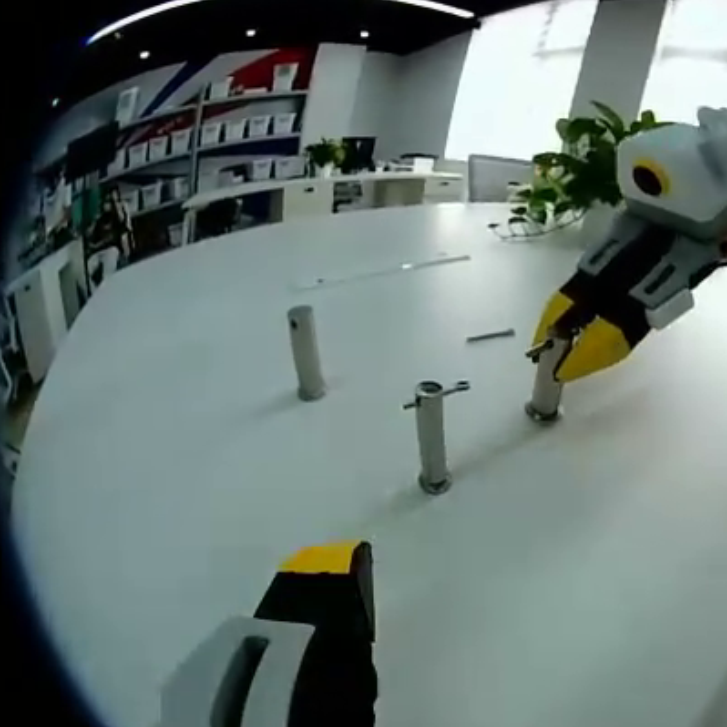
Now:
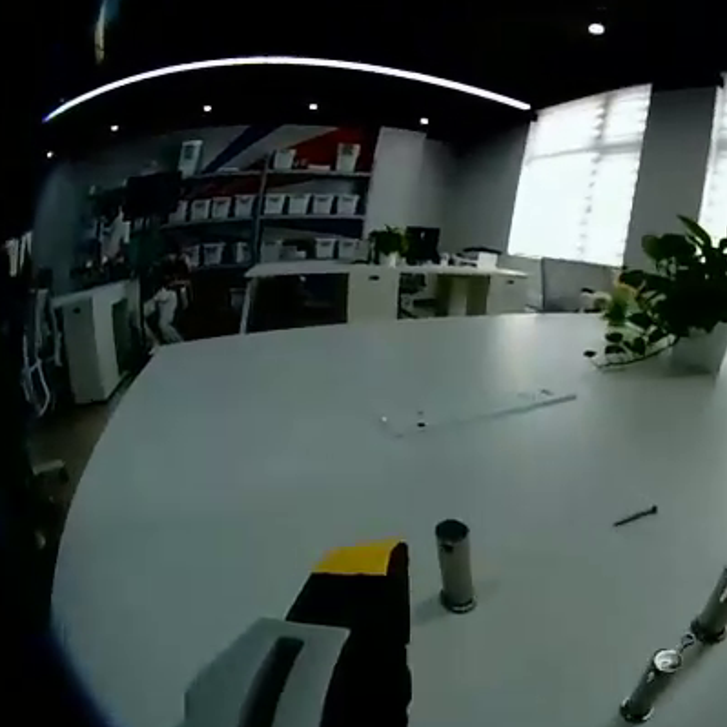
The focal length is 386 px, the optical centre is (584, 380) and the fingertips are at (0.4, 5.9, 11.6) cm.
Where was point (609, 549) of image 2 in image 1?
[457, 357]
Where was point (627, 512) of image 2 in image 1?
[481, 332]
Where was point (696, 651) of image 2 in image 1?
[531, 428]
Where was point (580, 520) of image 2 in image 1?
[436, 338]
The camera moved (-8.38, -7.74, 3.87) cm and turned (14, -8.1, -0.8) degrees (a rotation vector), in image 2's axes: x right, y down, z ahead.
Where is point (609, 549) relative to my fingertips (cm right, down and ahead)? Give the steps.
In image 1: (457, 357)
Lens distortion: too large to triangulate
Depth: about 28.9 cm
Right of the camera: about 2.0 cm
Down from the camera: about 13.6 cm
From the fingertips = (right, down, depth) - fingertips = (2.0, 13.6, 28.9) - (0.4, 5.9, 11.6) = (1.6, 7.7, 17.3) cm
Between the fingers? no
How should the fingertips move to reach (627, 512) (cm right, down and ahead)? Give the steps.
In image 1: (481, 332)
Lens distortion: small
Corrected for the turn = (481, 332) rotated by (-14, 8.1, 0.8) degrees = (538, 426)
Disparity in x = 538 - 627 = -89 px
Pixels from centre = 538 - 584 = -46 px
Depth = (focal length * move right - pixels from centre * move ahead) / disparity = (386 * (-8.38) - (-46) * 3.87) / (-89) = (-3234.68 - (-178.02)) / (-89) = -3056.66 / (-89) = 34.3 cm
Right of the camera: about 4.0 cm
Down from the camera: about 12.4 cm
From the fingertips = (right, down, depth) - fingertips = (4.0, 12.4, 34.3) - (0.4, 5.9, 11.6) = (3.6, 6.5, 22.7) cm
Between the fingers? no
